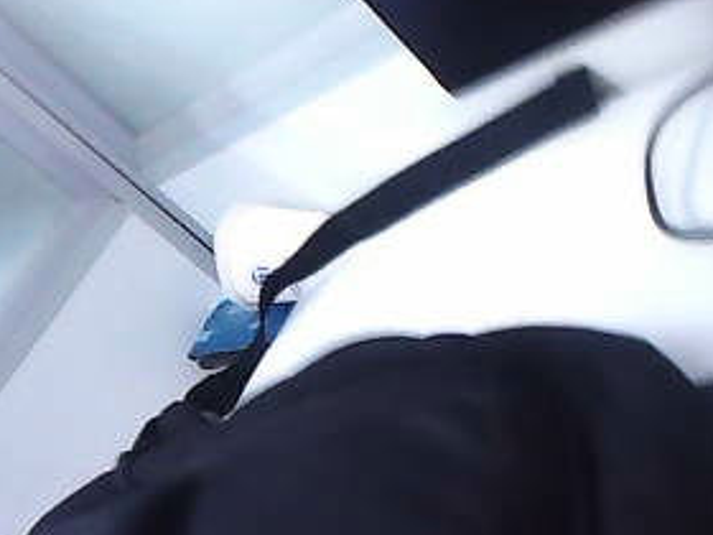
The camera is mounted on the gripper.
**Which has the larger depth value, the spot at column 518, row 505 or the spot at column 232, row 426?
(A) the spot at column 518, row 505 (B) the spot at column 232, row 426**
(B) the spot at column 232, row 426

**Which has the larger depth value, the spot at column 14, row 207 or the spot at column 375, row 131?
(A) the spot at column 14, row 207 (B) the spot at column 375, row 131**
(A) the spot at column 14, row 207

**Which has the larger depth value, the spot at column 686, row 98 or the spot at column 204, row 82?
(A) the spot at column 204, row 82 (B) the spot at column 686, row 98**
(A) the spot at column 204, row 82

